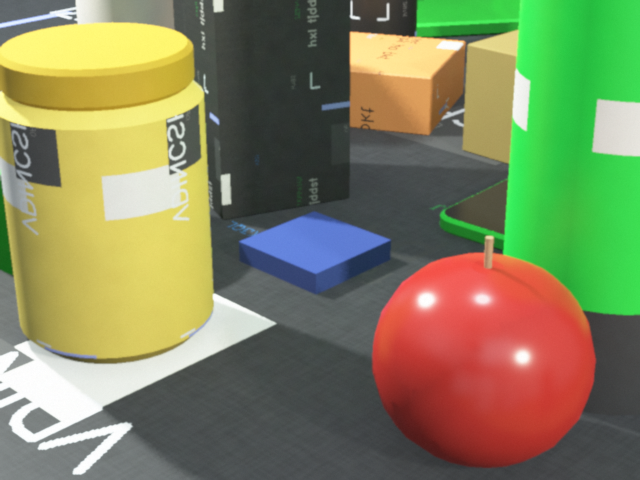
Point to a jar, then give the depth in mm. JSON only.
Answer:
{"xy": [106, 190], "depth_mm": 401}

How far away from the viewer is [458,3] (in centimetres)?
95.1

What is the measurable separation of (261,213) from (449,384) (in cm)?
24.6

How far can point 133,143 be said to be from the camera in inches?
15.67

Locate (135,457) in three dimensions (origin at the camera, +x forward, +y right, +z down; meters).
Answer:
(0.380, -0.061, 0.072)

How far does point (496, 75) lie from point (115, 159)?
285 millimetres

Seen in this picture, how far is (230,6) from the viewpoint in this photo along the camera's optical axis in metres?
0.52

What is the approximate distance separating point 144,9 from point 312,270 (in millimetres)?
220

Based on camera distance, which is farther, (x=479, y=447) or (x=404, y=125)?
(x=404, y=125)

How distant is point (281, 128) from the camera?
0.56m

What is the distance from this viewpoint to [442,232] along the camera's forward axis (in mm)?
549

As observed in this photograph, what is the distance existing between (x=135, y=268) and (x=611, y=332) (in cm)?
17.0

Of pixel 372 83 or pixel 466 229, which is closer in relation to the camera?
pixel 466 229

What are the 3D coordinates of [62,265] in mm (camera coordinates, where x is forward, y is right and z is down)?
(414, -94, 9)

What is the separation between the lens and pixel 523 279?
1.164 feet

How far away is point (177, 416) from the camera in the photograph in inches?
15.86

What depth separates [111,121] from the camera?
0.39 m

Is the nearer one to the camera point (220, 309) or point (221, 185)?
point (220, 309)
